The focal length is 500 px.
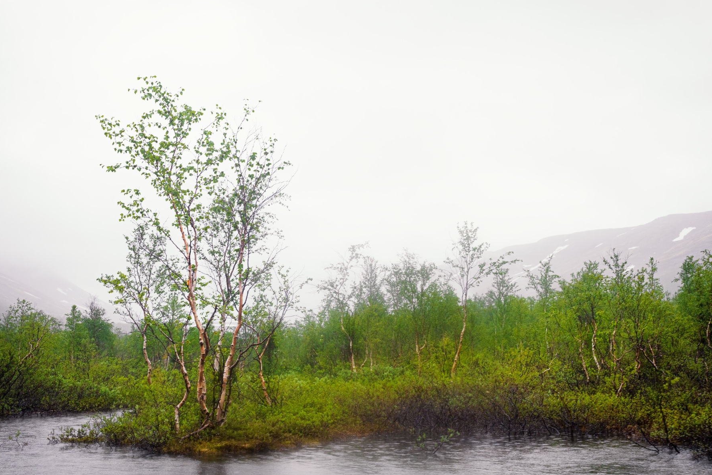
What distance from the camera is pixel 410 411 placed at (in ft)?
112

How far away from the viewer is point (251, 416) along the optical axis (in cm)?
2823

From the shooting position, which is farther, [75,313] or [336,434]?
[75,313]

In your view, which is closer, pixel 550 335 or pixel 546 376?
pixel 546 376

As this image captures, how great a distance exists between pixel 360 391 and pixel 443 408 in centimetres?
584

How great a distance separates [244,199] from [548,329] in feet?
99.8

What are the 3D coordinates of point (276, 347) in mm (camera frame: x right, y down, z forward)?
(-5914, 8200, 36767)

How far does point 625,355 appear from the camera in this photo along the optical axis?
37.7 meters

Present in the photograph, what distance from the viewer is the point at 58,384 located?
1664 inches

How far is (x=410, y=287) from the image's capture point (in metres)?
55.7

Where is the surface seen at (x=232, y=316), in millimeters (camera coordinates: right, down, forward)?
(-6628, 4229, 26556)

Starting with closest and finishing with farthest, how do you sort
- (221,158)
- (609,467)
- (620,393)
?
(609,467)
(221,158)
(620,393)

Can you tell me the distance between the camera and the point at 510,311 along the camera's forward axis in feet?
232

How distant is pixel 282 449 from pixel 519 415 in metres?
15.3

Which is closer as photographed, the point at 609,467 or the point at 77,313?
the point at 609,467

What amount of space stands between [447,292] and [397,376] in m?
21.7

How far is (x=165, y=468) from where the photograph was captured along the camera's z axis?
21.8 metres

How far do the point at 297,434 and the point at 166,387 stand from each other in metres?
8.38

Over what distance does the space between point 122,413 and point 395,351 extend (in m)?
26.6

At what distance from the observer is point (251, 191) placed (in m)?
27.8

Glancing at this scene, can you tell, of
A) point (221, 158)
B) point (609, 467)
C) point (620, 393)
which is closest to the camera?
point (609, 467)

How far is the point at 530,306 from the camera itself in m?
78.6

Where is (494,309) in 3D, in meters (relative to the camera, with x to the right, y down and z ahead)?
(22.34, 11.56, 79.85)
